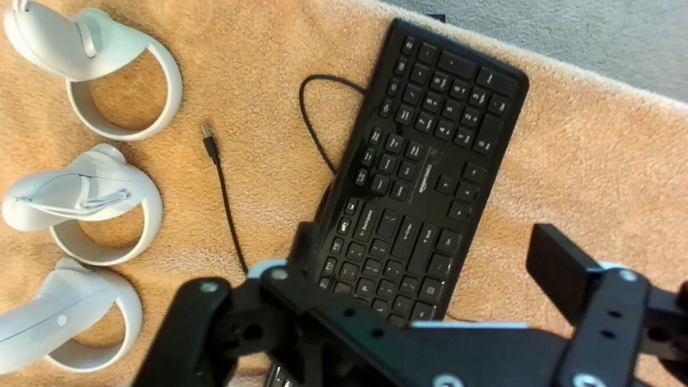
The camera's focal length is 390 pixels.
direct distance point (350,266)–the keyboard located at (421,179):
0.101 metres
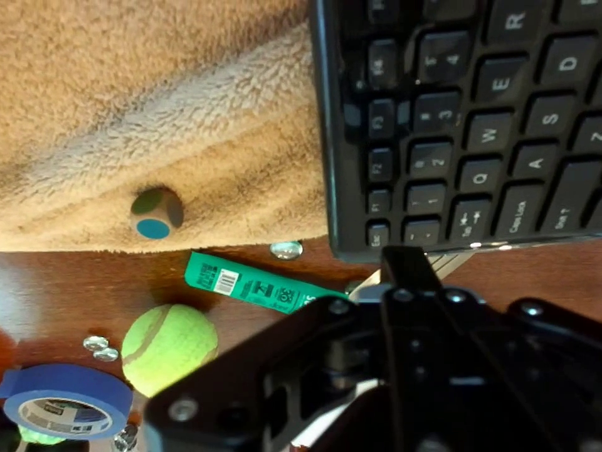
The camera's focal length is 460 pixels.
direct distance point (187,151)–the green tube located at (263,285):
0.122 metres
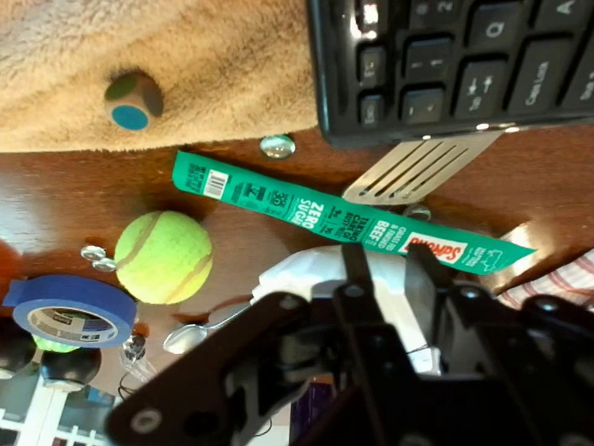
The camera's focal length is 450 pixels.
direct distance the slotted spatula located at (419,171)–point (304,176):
0.072 metres
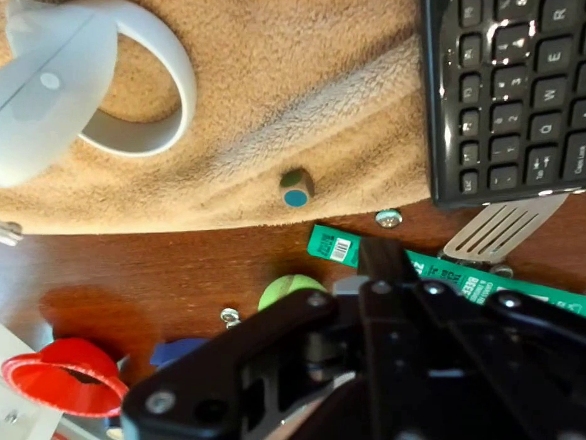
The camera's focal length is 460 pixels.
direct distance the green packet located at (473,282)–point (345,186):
0.140 metres
